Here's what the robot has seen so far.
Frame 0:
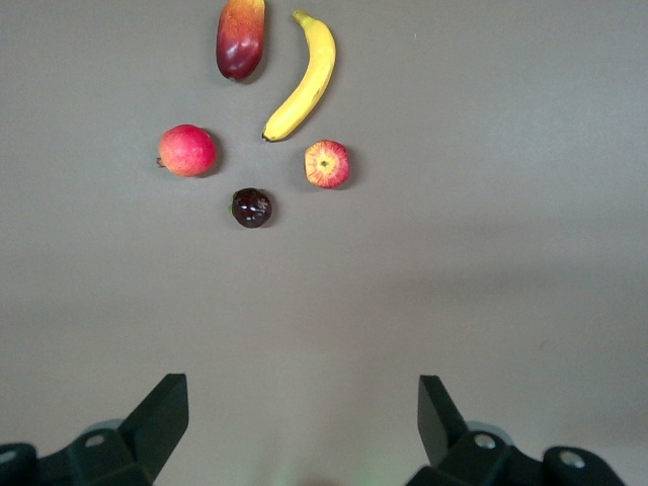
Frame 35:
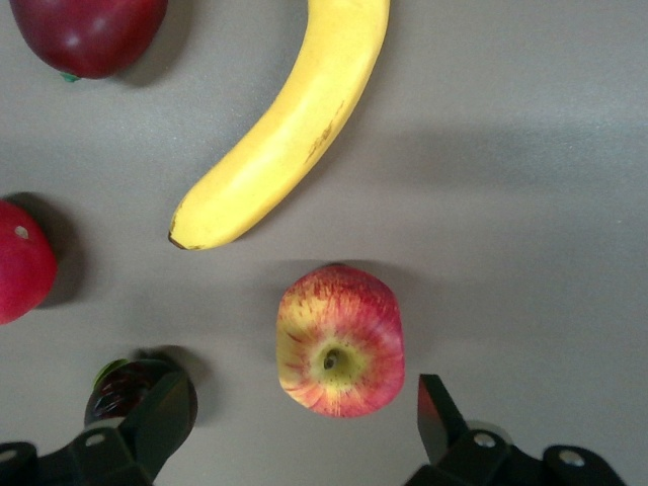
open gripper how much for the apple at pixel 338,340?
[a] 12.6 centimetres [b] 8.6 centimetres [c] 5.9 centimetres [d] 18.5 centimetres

[c]

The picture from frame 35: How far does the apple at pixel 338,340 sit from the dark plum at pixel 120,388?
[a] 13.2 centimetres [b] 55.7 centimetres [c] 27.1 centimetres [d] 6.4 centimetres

[a]

